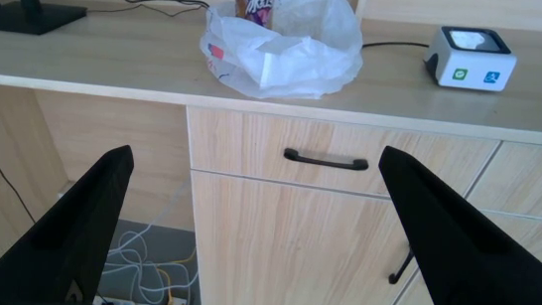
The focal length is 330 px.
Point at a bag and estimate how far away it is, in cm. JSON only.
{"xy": [296, 62], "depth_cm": 36.8}
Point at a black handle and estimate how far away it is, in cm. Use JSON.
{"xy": [291, 154], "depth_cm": 46.3}
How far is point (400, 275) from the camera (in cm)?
56.9
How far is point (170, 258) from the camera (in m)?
1.21
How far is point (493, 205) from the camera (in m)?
0.46
